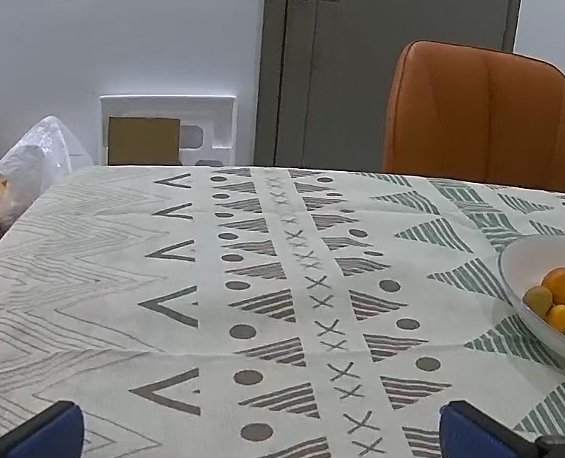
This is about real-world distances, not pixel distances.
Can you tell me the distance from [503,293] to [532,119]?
2.083 feet

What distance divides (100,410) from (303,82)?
1.65 metres

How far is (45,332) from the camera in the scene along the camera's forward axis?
0.35m

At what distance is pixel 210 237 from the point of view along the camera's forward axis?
502mm

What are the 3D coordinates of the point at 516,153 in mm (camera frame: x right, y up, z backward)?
(442, 148, -968)

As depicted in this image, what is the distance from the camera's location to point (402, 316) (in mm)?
415

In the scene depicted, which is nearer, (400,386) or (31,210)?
(400,386)

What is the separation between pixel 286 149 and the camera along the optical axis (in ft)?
6.30

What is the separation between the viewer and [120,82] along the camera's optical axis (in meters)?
1.77

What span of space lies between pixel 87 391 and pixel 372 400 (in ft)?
0.58

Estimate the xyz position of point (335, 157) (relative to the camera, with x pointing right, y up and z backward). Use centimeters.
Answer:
(18.9, 25.6, -194.2)

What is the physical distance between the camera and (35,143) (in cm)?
161.0

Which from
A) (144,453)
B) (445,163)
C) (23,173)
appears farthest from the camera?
(23,173)

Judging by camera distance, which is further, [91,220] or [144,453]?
[91,220]

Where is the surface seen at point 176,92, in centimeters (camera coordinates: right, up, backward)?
(-35.3, 46.6, -180.1)

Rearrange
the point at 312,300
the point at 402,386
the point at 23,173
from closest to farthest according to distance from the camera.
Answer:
the point at 402,386 < the point at 312,300 < the point at 23,173

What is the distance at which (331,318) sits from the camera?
40.7 cm

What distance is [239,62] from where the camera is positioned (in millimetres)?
1779

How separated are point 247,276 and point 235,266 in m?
0.02

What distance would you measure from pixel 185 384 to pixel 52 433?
22.4cm

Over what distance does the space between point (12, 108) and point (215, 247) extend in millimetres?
1619

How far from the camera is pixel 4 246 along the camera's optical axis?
1.512ft

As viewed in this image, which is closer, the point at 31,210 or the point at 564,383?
the point at 564,383
